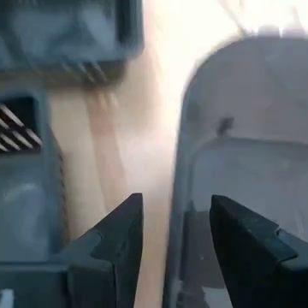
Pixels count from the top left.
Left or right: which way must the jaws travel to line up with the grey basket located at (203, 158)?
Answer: right
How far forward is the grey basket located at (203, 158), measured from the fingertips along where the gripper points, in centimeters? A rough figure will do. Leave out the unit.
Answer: 5
